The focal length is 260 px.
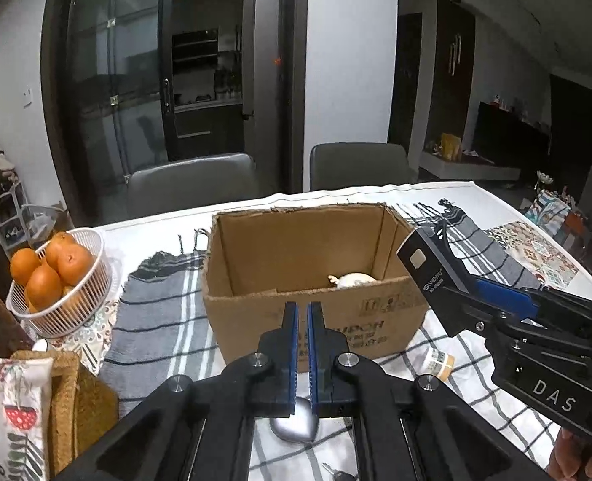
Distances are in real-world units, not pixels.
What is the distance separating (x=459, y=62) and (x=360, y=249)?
3.103 meters

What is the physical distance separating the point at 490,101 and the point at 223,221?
3.797m

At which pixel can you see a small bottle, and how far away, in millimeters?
(438, 362), 253 millimeters

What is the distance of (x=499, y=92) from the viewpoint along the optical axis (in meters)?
2.258

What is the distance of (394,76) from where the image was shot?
52.10 inches

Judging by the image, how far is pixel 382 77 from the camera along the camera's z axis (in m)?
1.304

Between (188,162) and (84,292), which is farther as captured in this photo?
(188,162)

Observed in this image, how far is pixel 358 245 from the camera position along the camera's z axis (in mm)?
367

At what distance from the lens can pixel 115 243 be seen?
509 millimetres

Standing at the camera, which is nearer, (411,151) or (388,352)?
(388,352)

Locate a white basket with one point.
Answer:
(73, 316)

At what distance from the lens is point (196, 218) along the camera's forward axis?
1.946 ft

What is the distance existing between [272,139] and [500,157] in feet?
10.139

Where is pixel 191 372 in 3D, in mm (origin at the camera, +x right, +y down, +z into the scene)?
(-134, 168, 283)

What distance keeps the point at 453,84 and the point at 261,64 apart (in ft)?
7.381

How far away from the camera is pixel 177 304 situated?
374 mm

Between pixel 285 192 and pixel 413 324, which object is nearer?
pixel 413 324

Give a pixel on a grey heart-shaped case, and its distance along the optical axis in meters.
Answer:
(295, 425), 0.214 meters

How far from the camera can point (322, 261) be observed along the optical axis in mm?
374

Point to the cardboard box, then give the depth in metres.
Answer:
(368,328), 0.247 metres

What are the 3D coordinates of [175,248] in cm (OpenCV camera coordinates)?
(-25.1, 1.5, 49.6)
